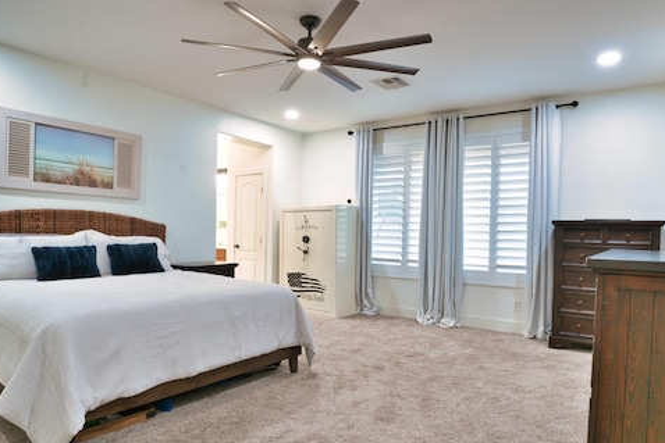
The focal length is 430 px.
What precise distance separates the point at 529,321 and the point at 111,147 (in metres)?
4.79

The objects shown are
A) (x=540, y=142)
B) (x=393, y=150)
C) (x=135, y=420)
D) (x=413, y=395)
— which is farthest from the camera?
(x=393, y=150)

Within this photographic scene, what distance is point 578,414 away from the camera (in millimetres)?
2647

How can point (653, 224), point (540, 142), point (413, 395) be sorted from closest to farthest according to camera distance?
point (413, 395), point (653, 224), point (540, 142)

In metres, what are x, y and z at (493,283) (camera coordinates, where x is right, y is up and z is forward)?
(1.90, -0.74, 5.09)

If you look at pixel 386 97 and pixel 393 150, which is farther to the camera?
pixel 393 150

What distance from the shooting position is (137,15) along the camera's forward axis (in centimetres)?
319

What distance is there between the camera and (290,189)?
261 inches

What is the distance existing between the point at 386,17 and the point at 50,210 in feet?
11.0

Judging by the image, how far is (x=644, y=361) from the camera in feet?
4.49

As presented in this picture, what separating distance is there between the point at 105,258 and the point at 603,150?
198 inches

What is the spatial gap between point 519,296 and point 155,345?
13.2ft

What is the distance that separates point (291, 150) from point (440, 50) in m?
3.35

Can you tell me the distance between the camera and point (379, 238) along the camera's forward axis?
6026 millimetres

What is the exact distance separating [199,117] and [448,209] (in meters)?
3.21

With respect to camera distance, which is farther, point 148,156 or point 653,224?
point 148,156

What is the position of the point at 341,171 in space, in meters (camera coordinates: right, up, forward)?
(0.14, 0.73, 6.44)

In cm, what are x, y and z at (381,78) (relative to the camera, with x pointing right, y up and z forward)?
(48, 139, 430)

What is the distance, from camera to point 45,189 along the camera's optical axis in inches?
158

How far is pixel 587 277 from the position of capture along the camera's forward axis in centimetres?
415

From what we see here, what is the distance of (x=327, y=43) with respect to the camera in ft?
9.23

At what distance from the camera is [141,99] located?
15.5 feet

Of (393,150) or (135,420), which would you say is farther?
(393,150)
